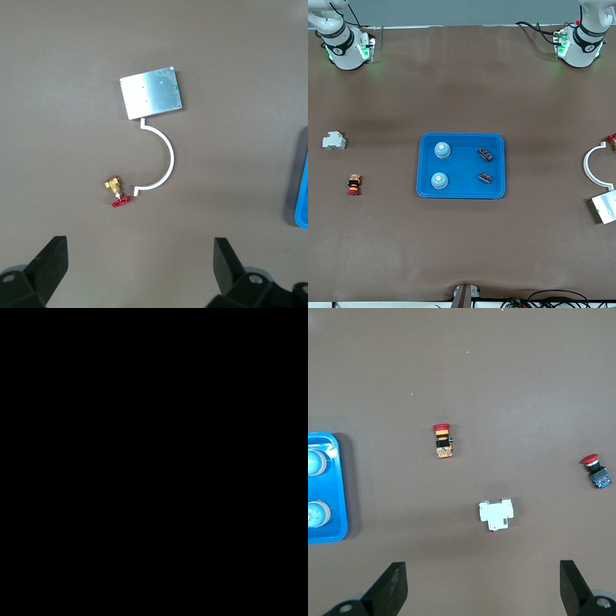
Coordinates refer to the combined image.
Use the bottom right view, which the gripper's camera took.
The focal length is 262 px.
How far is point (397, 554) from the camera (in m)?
0.648
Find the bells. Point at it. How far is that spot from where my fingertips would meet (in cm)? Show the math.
Where the fingertips would meet: pixel (483, 565), depth ≈ 16.4 cm
Bells: pixel (310, 463), depth ≈ 59.8 cm
Ahead = object depth - fingertip depth = 59.8 - 16.4 = 43.4 cm
Right of the fingertips ≈ -42.9 cm
Down from the fingertips ≈ -7.7 cm
Straight-line distance = √(ahead² + right² + down²) = √(43.4² + (-42.9)² + (-7.7)²) = 61.5 cm
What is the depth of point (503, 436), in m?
0.623
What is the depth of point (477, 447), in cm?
62.6
